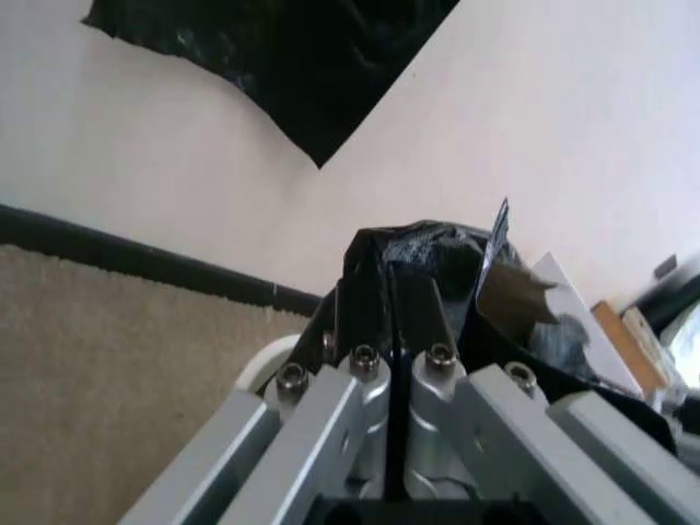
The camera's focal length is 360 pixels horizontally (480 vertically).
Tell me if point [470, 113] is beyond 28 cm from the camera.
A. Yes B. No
A
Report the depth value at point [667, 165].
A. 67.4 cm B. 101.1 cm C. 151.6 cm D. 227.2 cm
B
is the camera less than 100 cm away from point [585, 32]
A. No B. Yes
B
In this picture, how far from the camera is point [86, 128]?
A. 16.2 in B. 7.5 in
A
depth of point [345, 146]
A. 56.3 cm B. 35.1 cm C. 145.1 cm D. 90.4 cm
A
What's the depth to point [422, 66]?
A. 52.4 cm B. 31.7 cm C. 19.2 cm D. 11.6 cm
A
